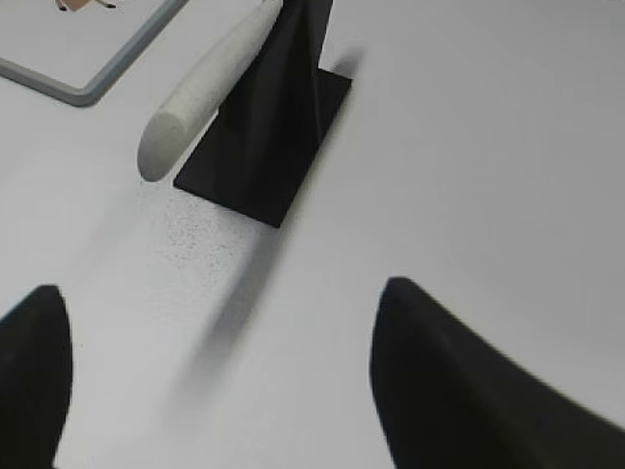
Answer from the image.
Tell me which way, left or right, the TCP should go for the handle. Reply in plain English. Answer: Left, I think.
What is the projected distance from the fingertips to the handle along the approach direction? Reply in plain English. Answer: Still 16.4 cm.
